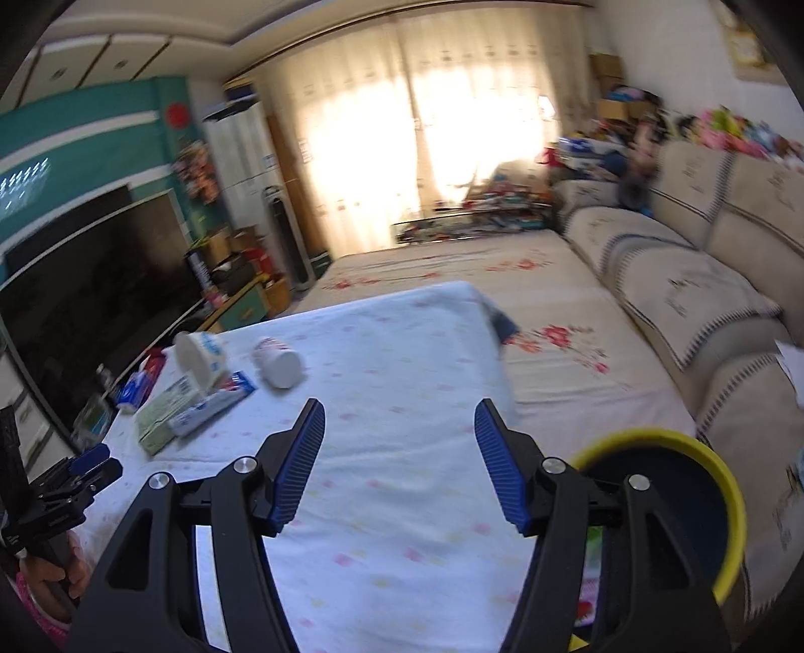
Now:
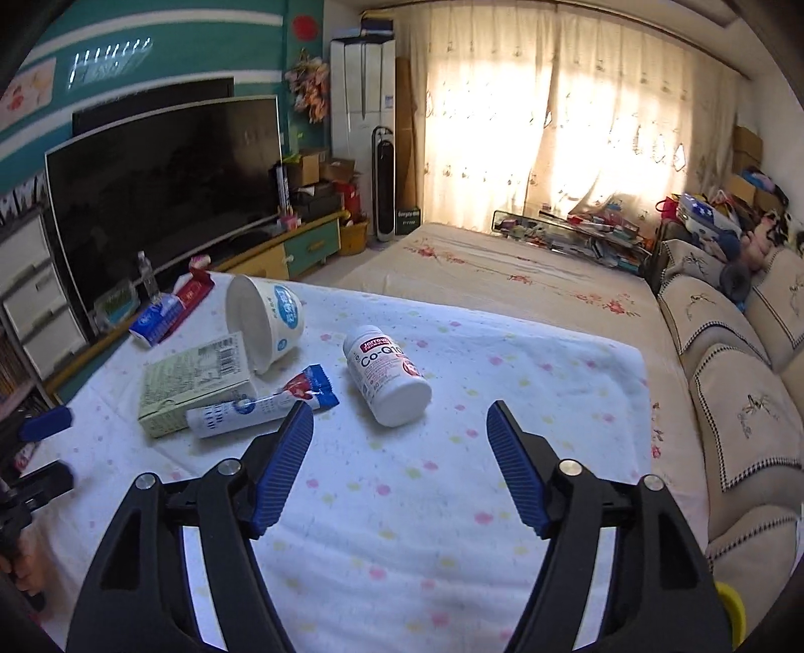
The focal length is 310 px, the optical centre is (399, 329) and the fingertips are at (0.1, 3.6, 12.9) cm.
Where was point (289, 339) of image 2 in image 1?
[218, 362]
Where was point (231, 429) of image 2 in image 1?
[197, 423]
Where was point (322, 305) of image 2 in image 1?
[243, 338]
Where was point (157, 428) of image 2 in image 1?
[153, 444]
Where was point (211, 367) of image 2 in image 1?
[177, 394]
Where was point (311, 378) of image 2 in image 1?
[236, 379]
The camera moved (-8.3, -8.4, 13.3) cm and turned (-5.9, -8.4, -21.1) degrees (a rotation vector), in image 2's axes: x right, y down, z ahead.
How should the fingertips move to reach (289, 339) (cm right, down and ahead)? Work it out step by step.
In image 1: (218, 362)
Lens distortion: too large to triangulate
Depth ≈ 26.5 cm
Right of the camera ≈ -9.8 cm
Down from the camera ≈ 0.9 cm
From the fingertips = (right, down, depth) - fingertips = (-9.8, 0.9, 26.5) - (0.1, 3.6, 12.9) = (-9.9, -2.7, 13.6) cm
Between the fingers? no
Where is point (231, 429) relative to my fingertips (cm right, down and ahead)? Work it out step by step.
In image 1: (197, 423)
Lens distortion: too large to triangulate
Depth ≈ 20.8 cm
Right of the camera ≈ -13.1 cm
Down from the camera ≈ 7.9 cm
From the fingertips = (right, down, depth) - fingertips = (-13.1, 7.9, 20.8) - (0.1, 3.6, 12.9) = (-13.2, 4.3, 7.9) cm
Between the fingers? no
